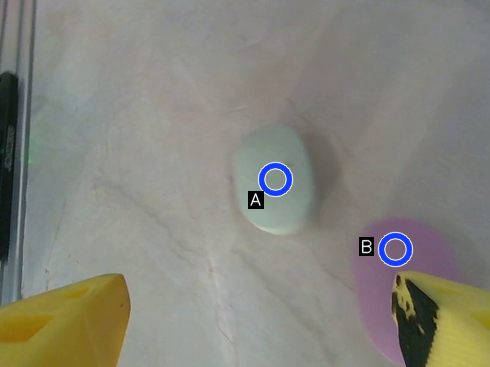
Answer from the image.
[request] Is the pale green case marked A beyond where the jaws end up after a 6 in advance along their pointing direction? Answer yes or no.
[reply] no
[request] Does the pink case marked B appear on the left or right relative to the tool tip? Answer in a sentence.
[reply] The lateral correction needed for the pink case marked B is to the right.
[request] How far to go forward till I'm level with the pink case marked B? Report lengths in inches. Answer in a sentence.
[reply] Counting only the direction the gripper points, the pink case marked B is ahead of the jaw tips by 1.8 in.
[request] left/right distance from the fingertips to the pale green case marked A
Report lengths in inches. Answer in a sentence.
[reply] The off-center distance of the pale green case marked A from the gripper centerline is 0.4 in right.
